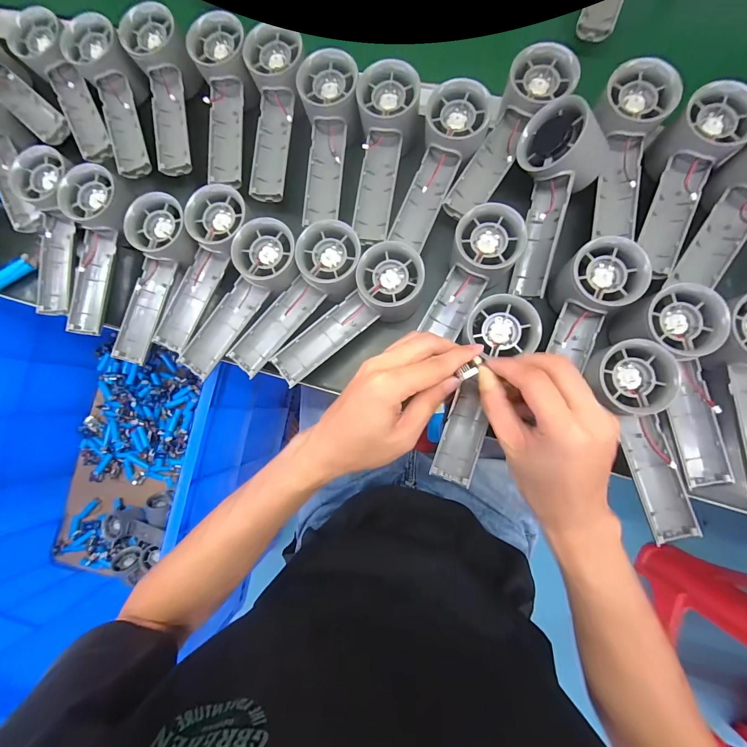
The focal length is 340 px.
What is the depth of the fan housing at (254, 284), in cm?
31.8
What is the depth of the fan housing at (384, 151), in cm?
31.4
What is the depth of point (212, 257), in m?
0.308
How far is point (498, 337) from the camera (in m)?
0.265
